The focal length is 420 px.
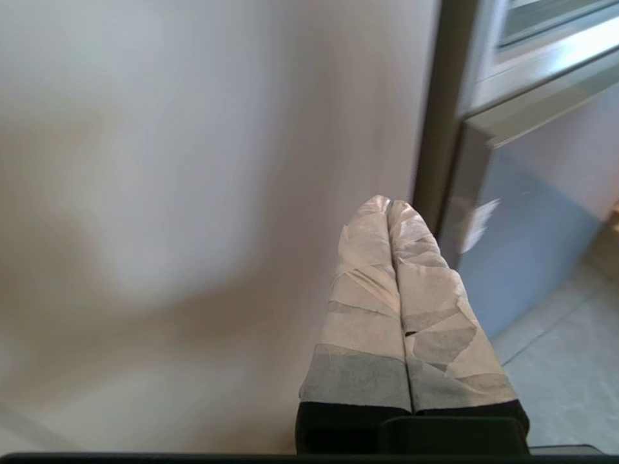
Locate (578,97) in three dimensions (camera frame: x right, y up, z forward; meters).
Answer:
(0.339, 0.170, 0.498)

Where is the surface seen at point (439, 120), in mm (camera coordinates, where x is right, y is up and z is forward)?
(156, 134, 493)

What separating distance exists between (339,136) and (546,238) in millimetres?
547

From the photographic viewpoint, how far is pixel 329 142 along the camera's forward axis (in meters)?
0.442

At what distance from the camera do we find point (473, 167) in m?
0.491

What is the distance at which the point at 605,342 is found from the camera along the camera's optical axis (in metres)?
1.064

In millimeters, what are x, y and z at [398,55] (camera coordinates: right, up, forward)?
(86, 170, 397)

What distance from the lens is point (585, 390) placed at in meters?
0.995

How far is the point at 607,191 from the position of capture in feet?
2.636

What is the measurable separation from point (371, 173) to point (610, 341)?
100.9 centimetres

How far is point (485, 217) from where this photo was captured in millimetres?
549

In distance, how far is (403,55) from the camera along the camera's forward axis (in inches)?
15.69

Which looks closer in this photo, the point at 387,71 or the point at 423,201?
the point at 387,71

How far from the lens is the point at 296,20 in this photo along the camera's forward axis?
0.343m

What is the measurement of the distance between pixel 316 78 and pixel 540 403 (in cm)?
100.4

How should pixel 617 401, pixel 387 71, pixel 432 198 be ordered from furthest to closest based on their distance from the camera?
pixel 617 401
pixel 432 198
pixel 387 71

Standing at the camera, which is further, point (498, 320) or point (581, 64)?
point (498, 320)

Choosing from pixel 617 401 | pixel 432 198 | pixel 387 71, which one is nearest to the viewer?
pixel 387 71

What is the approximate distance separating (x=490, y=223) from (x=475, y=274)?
130 millimetres

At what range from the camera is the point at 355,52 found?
38.2 centimetres

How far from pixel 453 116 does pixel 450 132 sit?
22mm

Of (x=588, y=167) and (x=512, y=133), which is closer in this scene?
(x=512, y=133)

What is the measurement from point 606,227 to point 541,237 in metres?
0.784
